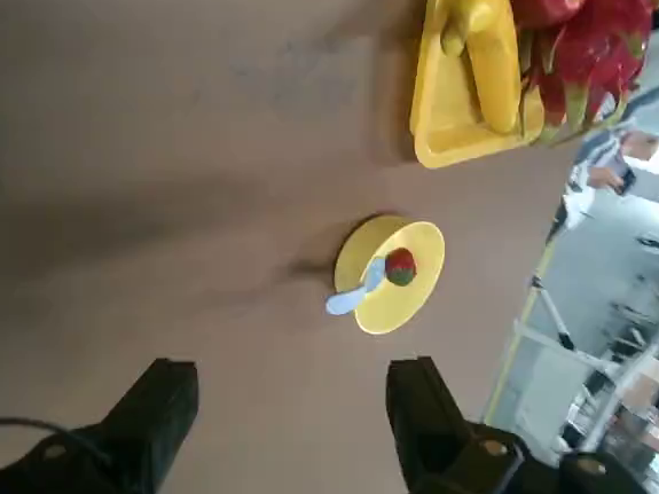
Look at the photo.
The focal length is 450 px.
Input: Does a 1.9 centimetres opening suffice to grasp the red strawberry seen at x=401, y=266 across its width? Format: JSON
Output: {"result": false}
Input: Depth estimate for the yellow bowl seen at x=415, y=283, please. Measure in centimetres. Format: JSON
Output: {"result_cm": 45.8}
